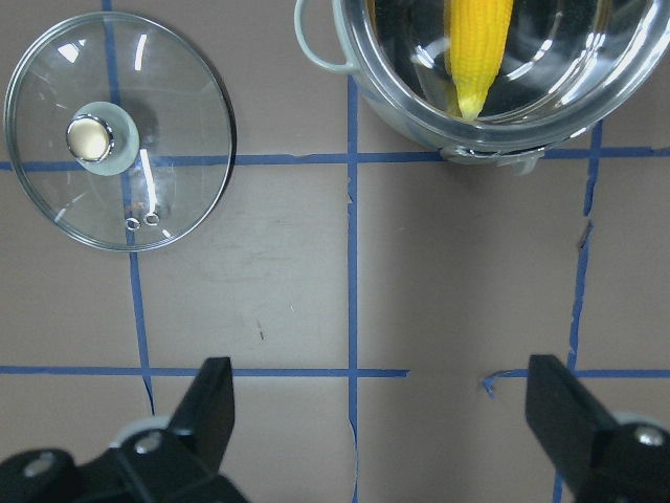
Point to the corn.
(476, 47)

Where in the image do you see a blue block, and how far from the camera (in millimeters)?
There isn't a blue block in this view.

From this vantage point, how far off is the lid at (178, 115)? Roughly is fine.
From the lens, the lid at (178, 115) is about 497 millimetres away.

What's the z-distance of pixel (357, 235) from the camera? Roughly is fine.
By my estimate, pixel (357, 235) is 515 millimetres from the camera.

